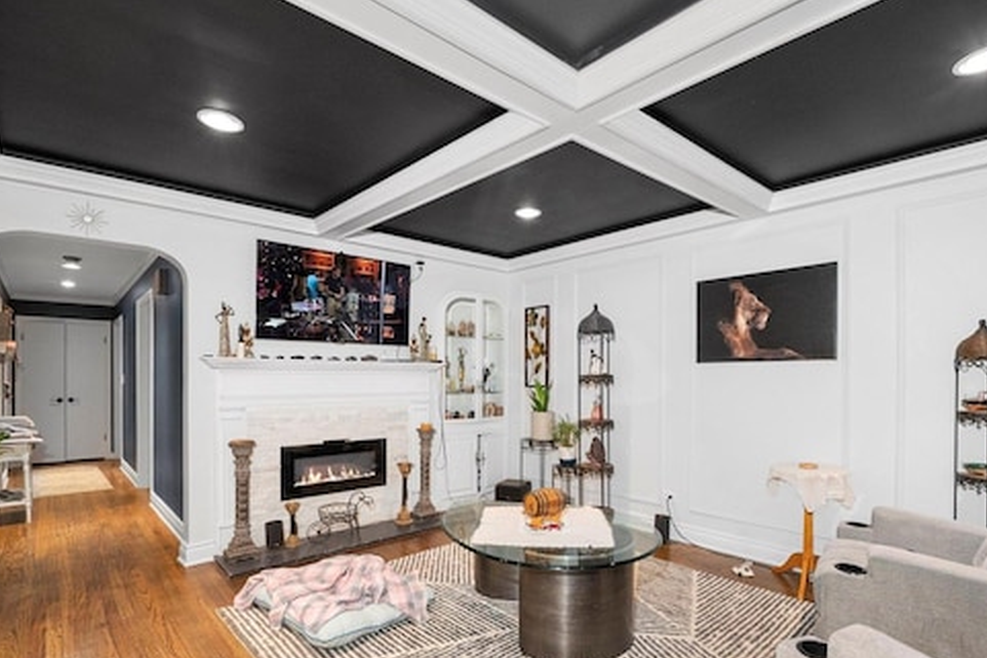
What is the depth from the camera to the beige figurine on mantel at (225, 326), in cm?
404.3
